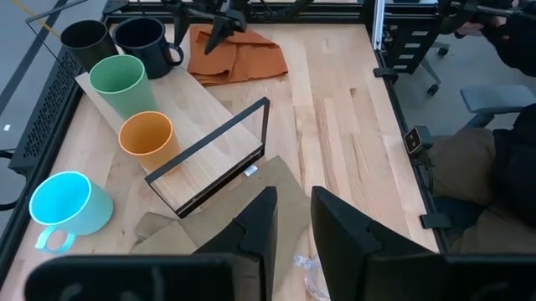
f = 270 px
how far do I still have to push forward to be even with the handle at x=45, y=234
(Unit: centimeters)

22.8

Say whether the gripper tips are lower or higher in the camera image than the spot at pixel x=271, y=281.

higher

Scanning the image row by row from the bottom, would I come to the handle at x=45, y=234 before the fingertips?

yes

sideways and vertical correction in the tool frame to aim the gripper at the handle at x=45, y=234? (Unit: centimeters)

33.7 to the left, 18.9 down

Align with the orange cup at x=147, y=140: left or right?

left

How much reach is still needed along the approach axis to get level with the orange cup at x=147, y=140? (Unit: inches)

13.1

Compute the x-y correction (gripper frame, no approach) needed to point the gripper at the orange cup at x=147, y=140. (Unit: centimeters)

21.5 to the left, 7.9 down

